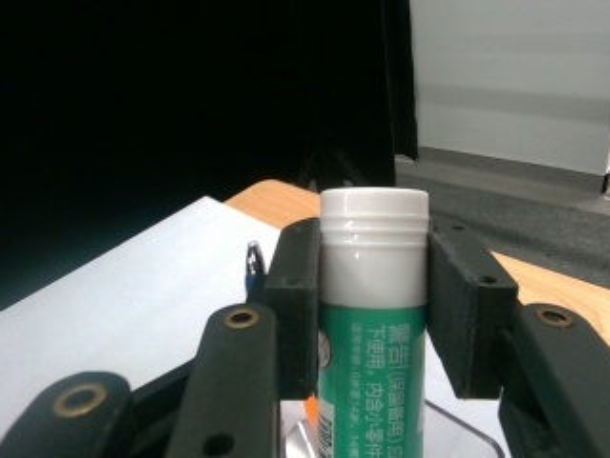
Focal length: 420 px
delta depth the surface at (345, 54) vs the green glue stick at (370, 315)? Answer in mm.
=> Approximately 1099mm.
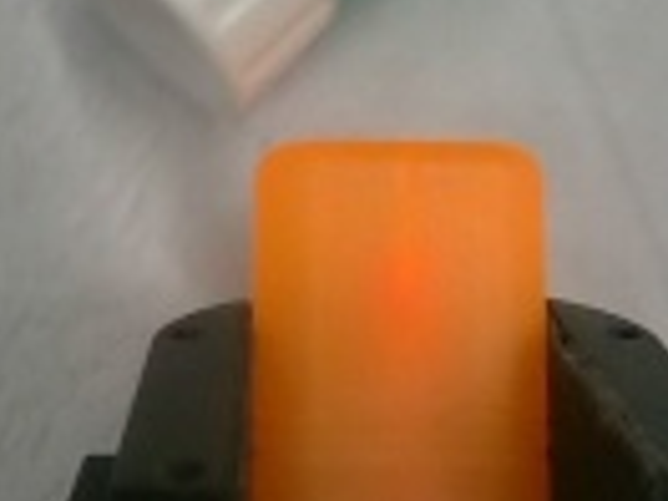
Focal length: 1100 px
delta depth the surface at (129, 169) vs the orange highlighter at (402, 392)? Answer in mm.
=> Approximately 35mm.
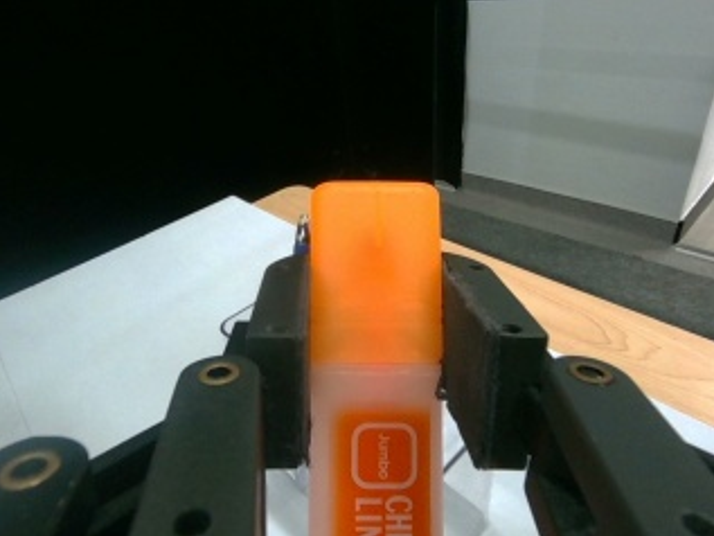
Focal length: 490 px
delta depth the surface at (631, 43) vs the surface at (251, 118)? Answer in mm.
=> Approximately 243mm.
